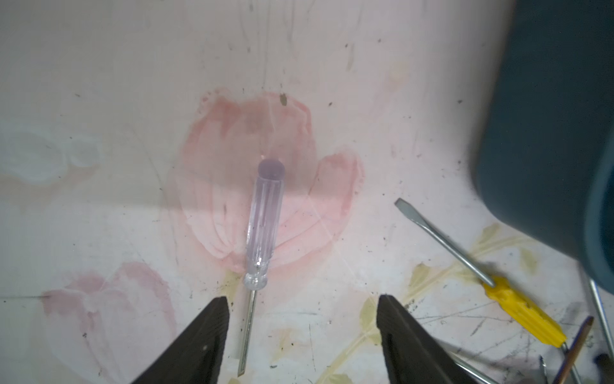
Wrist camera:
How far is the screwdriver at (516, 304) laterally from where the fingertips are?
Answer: Right: 14.9 cm.
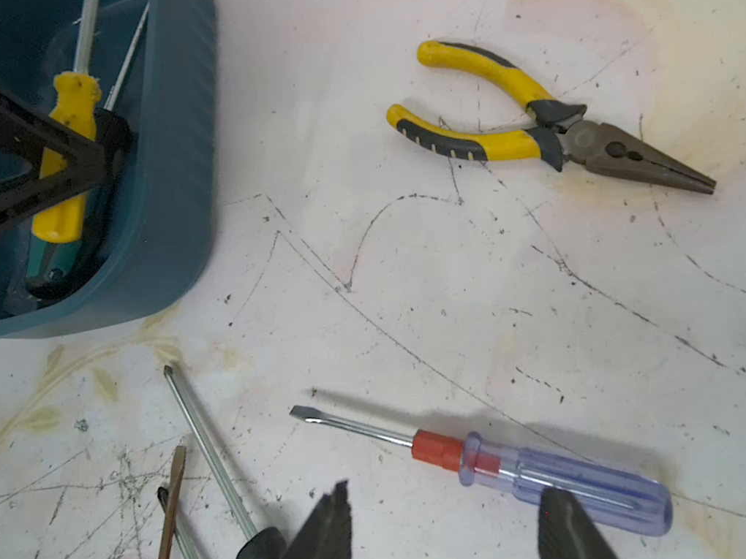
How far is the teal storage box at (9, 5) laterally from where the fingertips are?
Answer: Left: 29.1 cm.
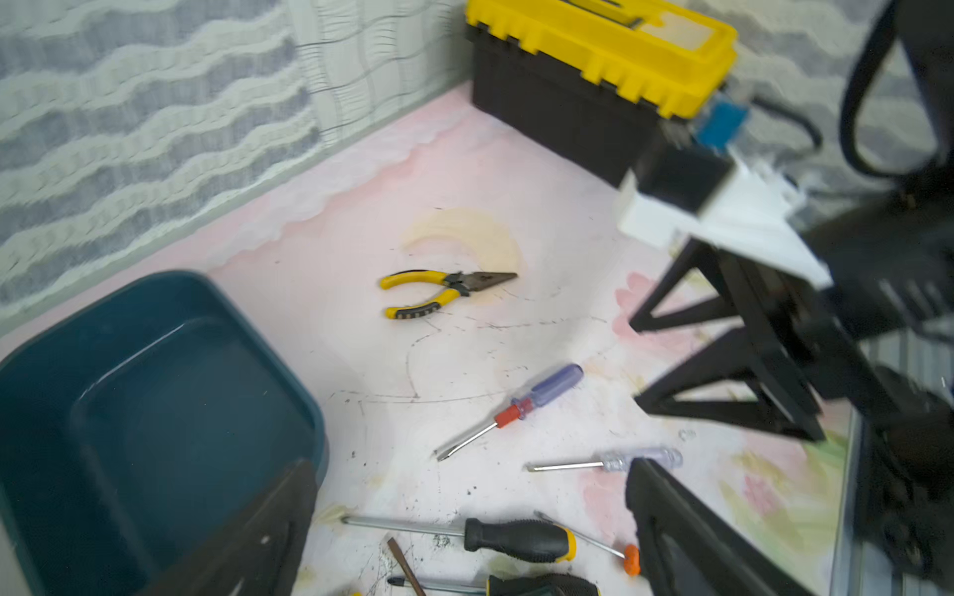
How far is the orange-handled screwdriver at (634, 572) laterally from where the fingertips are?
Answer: Right: 12.7 cm.
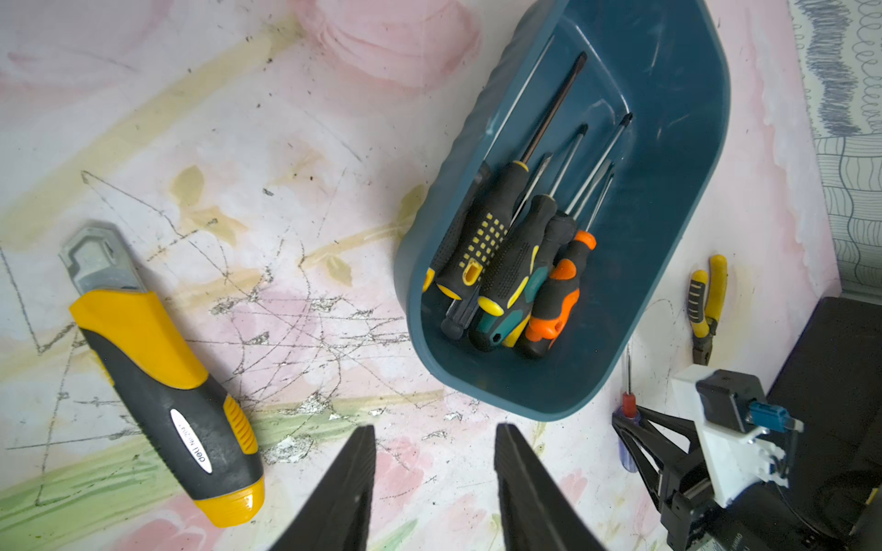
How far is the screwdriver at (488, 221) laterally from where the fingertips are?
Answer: Right: 3.3 cm.
